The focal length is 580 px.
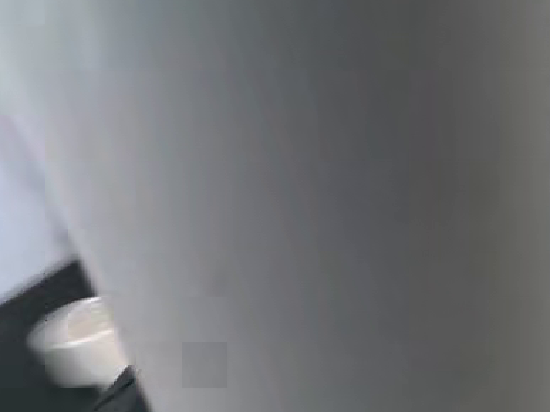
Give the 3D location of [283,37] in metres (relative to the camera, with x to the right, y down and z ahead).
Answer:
(0.001, -0.013, 0.044)

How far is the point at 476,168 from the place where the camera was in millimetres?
48

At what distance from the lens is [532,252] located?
51 millimetres

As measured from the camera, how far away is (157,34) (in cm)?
4.6

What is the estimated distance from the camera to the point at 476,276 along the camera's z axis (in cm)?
5.1

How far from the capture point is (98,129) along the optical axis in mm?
51

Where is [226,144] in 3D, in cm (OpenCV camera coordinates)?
(-0.4, -0.5, 4.8)

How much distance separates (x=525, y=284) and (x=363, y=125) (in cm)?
2.2

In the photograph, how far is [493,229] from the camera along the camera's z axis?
50mm

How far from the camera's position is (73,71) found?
5.0cm

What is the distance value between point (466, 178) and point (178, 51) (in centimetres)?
2.6

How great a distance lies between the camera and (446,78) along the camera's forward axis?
46 millimetres

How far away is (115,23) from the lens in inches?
1.85

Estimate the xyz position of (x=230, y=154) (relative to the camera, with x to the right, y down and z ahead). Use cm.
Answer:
(-0.4, -0.4, 4.8)

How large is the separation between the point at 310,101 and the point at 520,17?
19 millimetres
